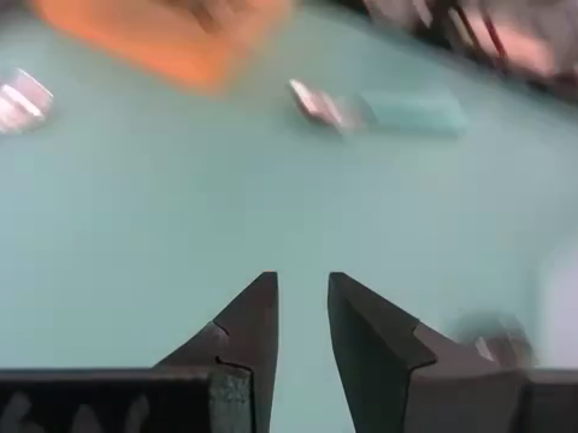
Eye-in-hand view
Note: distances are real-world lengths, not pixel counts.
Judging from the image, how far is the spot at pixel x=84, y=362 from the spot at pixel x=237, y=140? about 0.198 metres
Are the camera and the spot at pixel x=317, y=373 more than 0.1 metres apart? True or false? true
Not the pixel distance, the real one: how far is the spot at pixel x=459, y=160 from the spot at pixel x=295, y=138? about 0.167 metres
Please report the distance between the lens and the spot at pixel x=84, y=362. about 0.192 metres
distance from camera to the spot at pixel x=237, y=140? about 0.320 metres
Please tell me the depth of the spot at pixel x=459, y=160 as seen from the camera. about 0.387 metres
